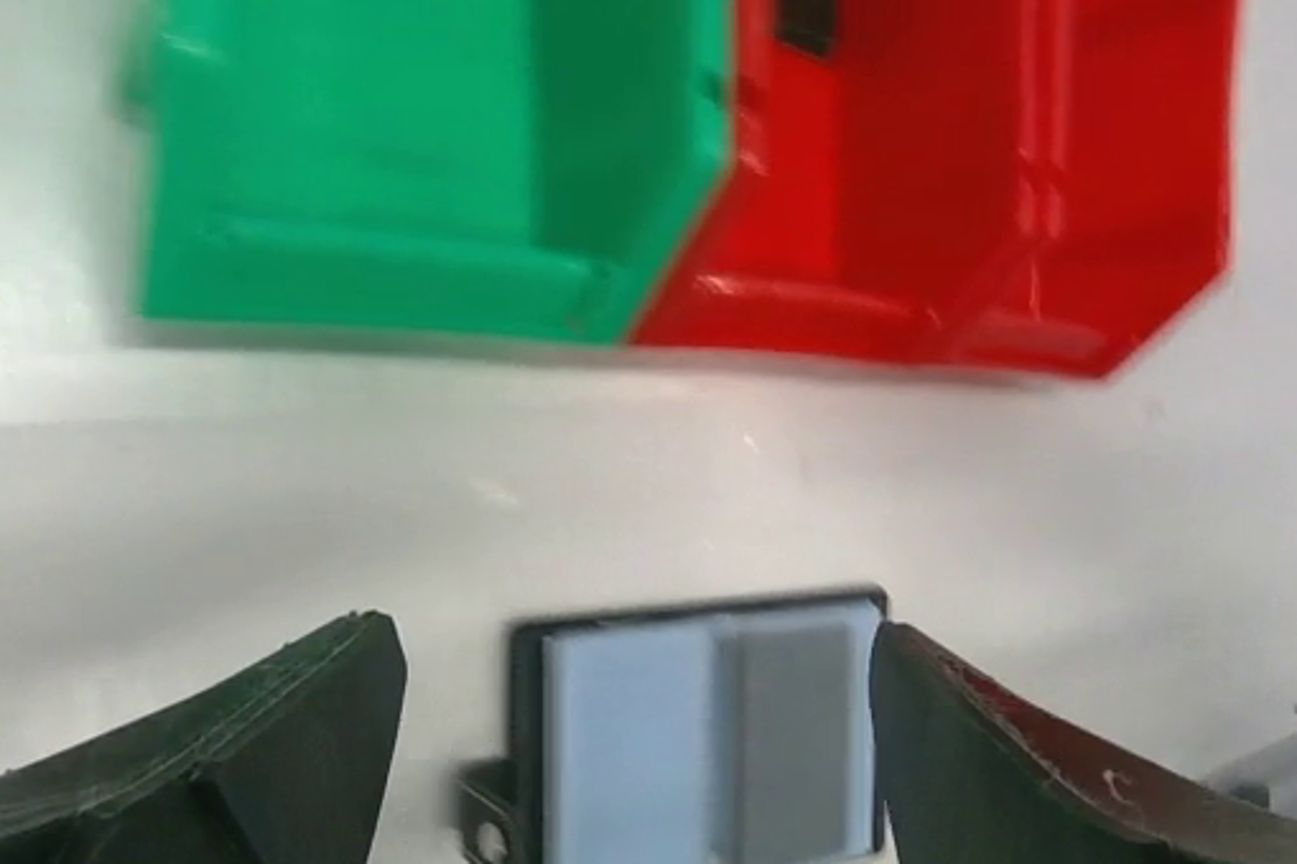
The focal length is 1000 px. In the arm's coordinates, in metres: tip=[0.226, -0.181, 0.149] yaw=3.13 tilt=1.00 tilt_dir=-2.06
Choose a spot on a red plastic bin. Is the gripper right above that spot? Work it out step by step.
Red plastic bin: at (989, 184)
Where the gripper would land: (342, 563)
Offset right in the picture ≈ 0.181 m
Offset up in the picture ≈ 0.115 m
Picture right, in the arm's axes = (cos(yaw), sin(yaw)) = (cos(3.13), sin(3.13)) = (-1.000, 0.012)
Picture up, in the arm's axes = (-sin(yaw), cos(yaw)) = (-0.012, -1.000)
Move = offset right · picture right + offset up · picture up = 0.181 · (-1.000, 0.012) + 0.115 · (-0.012, -1.000) = (-0.182, -0.113) m
New position = tip + move = (0.226, -0.181) + (-0.182, -0.113) = (0.044, -0.294) m
Distance to move = √((-0.182)² + (-0.113)²) = 0.214 m
Lined up (within 0.02 m)? 0.214 ≥ 0.02, so no
